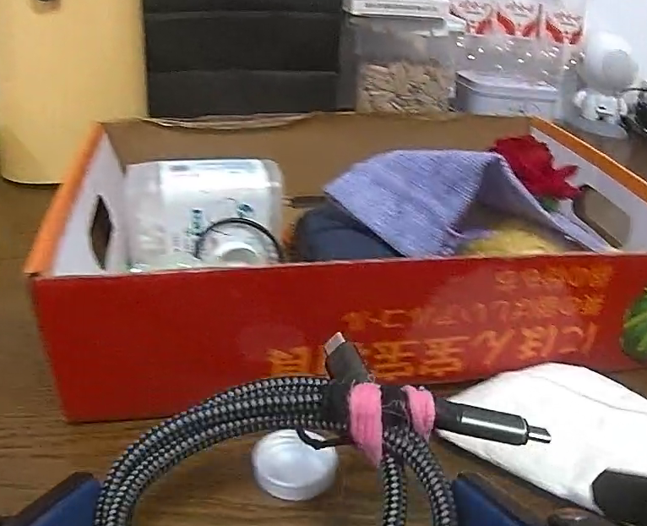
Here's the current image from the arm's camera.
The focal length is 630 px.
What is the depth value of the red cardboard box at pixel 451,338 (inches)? About 10.2 inches from the camera.
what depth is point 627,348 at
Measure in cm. About 28.7 centimetres.
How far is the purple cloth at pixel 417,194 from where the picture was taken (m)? Close to 0.301 metres.
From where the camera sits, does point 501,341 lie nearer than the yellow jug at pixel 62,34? Yes.
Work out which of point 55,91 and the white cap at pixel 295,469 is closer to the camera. The white cap at pixel 295,469 is closest.
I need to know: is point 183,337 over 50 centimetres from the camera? No.
